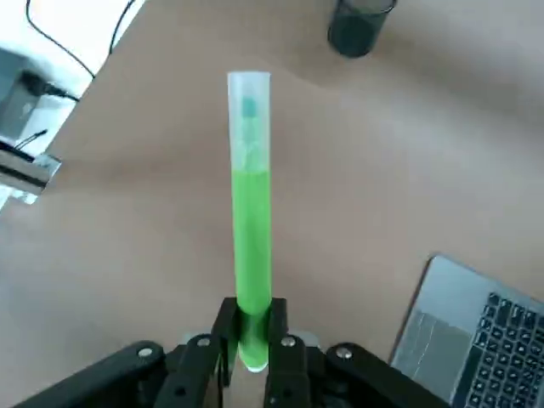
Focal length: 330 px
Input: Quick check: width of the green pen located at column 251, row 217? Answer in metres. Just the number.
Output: 0.015
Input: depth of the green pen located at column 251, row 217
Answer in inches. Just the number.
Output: 4.9
